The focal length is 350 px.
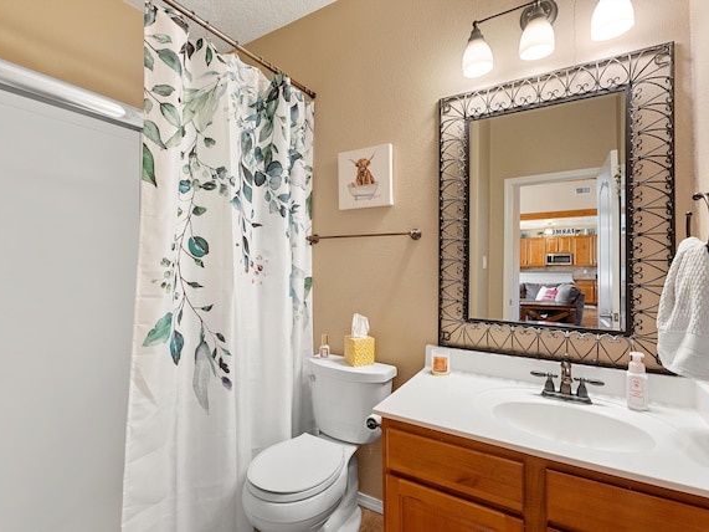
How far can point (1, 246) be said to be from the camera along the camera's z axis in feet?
3.79

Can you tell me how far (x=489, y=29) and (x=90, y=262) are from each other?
193 centimetres

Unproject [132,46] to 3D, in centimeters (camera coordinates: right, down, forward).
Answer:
(-103, -102, 158)

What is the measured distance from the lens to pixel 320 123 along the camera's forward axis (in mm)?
1938

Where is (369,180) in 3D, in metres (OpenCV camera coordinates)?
(0.07, -0.42, 1.74)

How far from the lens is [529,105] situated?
1.41 m

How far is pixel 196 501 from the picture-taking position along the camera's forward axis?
4.36ft

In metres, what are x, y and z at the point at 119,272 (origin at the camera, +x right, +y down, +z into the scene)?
(-1.02, 0.03, 1.48)

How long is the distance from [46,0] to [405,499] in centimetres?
226

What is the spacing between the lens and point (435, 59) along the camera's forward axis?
63.0 inches

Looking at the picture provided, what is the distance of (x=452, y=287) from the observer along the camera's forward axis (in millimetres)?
1556

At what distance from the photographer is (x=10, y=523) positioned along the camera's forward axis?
3.80ft

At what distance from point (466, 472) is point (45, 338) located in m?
1.53

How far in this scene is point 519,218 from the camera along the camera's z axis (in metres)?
1.47

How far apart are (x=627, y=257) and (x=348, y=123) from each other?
1359mm

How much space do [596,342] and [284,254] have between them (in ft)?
4.35

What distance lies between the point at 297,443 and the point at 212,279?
0.80 meters

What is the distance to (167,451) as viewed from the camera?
121 cm

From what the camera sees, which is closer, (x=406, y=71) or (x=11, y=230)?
(x=11, y=230)

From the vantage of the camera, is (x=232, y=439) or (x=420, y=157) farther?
(x=420, y=157)

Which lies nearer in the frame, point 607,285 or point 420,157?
point 607,285
